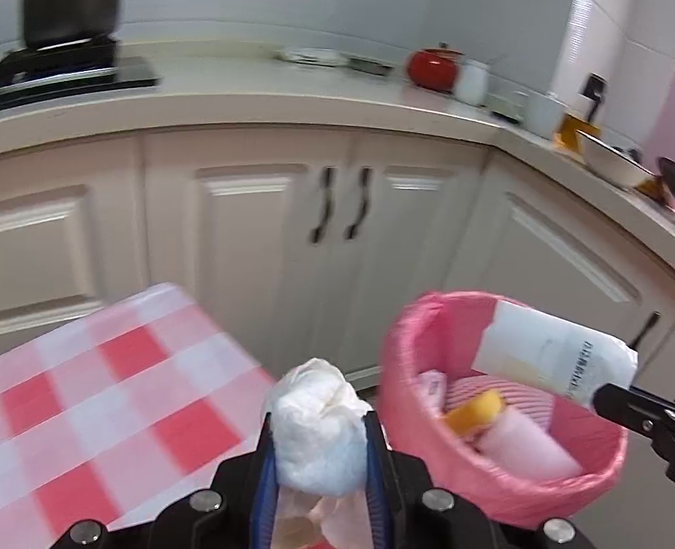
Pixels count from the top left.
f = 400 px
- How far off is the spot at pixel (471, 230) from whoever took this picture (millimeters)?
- 779 mm
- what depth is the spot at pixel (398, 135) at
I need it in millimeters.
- 593 mm
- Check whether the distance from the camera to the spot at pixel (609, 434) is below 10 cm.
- Nope
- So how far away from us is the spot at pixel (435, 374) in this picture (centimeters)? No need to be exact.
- 44 cm
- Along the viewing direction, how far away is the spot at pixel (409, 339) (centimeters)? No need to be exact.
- 32 cm
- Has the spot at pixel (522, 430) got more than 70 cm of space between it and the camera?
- Nope
